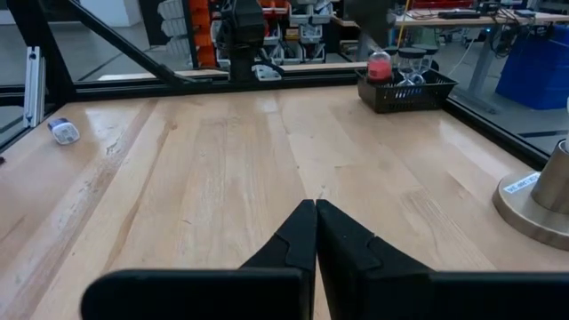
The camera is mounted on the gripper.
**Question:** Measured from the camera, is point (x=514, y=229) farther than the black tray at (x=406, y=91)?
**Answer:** no

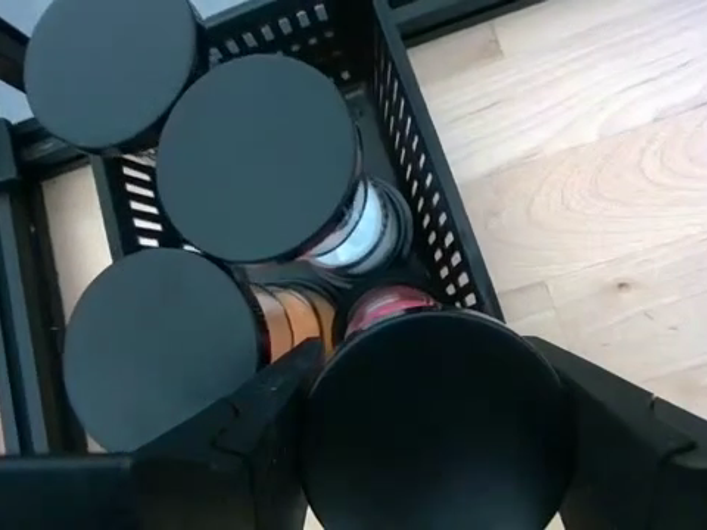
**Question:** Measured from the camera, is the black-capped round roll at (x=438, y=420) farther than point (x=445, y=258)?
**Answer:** no

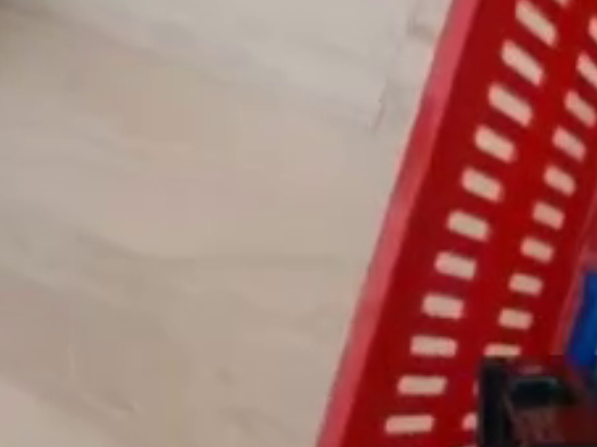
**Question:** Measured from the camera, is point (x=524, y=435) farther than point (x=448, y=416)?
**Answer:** no

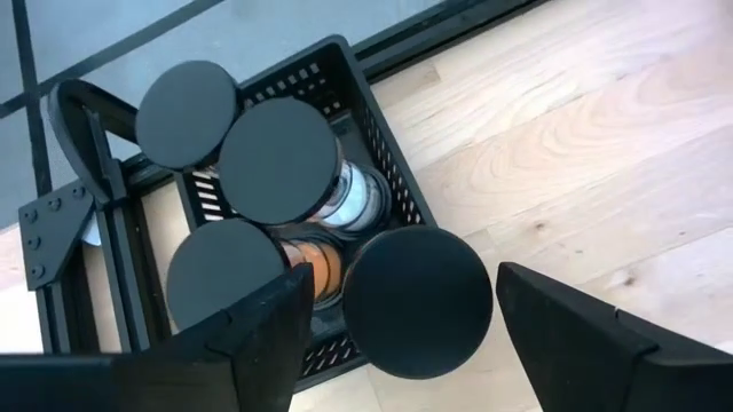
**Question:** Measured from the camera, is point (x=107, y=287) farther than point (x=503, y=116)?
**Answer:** yes

